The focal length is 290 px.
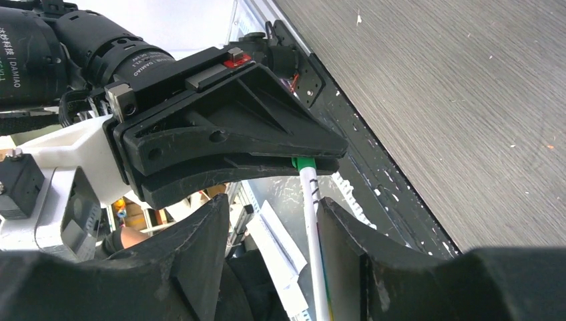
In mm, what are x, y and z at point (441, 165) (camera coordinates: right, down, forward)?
(207, 2, 366)

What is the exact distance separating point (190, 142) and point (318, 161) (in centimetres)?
7.9

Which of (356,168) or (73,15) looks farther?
(356,168)

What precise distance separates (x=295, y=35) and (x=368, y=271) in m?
0.574

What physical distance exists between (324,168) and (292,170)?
0.021 metres

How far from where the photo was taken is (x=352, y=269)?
0.254 feet

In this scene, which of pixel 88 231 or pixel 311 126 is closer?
pixel 88 231

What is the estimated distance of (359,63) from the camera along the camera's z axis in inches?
17.61

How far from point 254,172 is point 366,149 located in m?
0.327

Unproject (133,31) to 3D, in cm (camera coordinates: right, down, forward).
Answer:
(-35.6, -32.2, 69.6)

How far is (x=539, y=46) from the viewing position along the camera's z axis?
265mm

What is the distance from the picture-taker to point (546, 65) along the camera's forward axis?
0.865 feet

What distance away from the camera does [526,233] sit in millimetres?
300

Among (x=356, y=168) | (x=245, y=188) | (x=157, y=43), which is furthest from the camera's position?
(x=245, y=188)

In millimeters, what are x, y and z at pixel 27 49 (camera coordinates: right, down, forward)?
(-135, -61, 152)

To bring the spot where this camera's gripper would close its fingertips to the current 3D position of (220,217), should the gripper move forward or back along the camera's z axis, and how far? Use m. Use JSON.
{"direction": "back", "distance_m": 0.035}

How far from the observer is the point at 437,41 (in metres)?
0.341

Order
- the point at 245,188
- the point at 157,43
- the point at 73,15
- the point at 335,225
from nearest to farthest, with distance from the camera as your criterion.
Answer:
1. the point at 335,225
2. the point at 73,15
3. the point at 157,43
4. the point at 245,188

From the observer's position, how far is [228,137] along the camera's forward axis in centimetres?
15.6

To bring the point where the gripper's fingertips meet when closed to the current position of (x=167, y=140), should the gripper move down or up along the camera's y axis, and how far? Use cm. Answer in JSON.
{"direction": "up", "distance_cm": 3.0}

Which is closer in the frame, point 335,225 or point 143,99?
point 335,225

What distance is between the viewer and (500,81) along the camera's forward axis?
0.970 ft

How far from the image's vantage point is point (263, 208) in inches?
32.04

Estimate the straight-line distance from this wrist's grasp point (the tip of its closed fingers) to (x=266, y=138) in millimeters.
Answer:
37

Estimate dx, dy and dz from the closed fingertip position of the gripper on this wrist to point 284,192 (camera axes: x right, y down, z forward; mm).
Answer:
(16, 52, 560)

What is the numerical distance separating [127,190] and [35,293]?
0.163 meters

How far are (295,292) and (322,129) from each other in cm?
65.8
